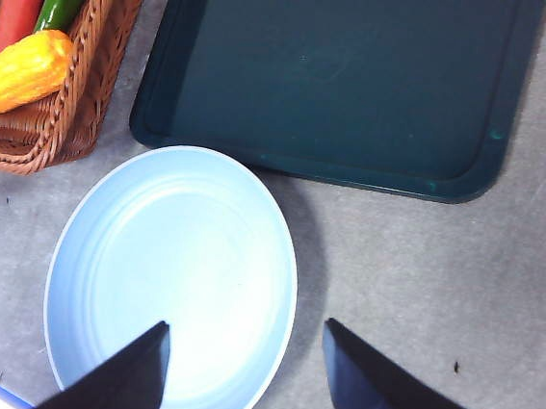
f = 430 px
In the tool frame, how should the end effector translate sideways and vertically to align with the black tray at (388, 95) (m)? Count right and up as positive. (0.087, 0.052)
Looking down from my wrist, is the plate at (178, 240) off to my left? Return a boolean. True
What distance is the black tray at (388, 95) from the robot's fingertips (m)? 0.203
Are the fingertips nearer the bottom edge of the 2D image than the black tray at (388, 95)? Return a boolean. True
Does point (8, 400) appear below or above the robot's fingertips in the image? Below
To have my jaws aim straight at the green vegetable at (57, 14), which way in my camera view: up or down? up
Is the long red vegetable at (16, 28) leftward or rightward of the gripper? left
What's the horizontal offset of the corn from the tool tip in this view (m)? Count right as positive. -0.175
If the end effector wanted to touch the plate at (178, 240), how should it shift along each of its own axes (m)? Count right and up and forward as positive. (-0.050, -0.050, 0.190)
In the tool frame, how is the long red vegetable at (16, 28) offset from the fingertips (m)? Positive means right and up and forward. (-0.204, 0.099, 0.324)
